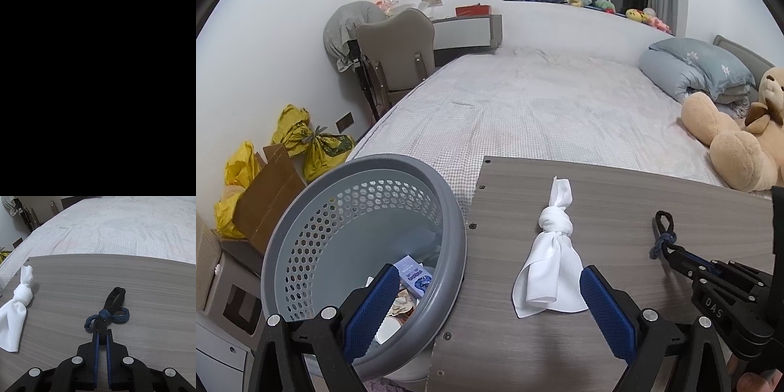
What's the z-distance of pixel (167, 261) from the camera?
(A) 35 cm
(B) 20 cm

(B) 20 cm

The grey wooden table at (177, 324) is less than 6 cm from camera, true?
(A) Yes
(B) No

(B) No

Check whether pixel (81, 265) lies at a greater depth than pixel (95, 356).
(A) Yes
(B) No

(A) Yes

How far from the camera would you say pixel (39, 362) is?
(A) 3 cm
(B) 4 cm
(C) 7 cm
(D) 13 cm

(D) 13 cm

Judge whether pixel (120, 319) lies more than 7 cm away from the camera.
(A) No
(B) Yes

(B) Yes

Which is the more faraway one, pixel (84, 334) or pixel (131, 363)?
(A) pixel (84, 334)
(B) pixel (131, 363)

(A) pixel (84, 334)

